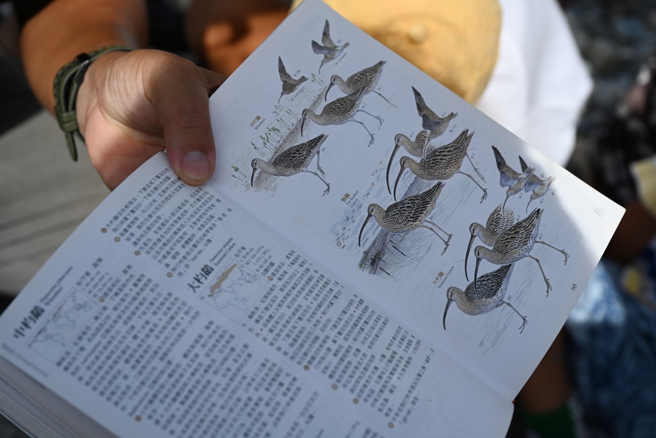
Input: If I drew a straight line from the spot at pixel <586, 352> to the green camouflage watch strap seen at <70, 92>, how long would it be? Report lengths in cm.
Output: 39.0 cm
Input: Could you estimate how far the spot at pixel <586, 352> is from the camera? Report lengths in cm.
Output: 50.1 cm
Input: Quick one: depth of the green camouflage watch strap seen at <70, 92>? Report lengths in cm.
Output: 37.8 cm
